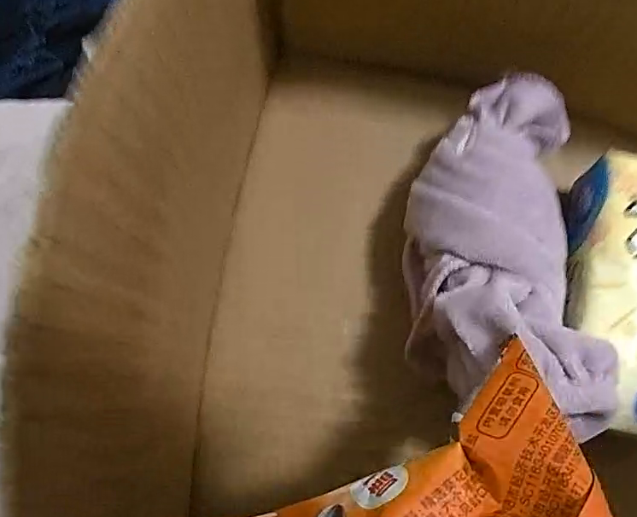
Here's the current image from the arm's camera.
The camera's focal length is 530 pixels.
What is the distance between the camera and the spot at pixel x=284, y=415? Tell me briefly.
Around 173 millimeters.
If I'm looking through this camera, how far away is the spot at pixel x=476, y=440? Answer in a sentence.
I'd say 81 millimeters.
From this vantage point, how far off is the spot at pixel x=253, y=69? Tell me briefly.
171 millimeters from the camera.
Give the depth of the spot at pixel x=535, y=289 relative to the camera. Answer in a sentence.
That's 136 millimeters.
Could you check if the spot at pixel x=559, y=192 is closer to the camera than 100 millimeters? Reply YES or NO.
NO
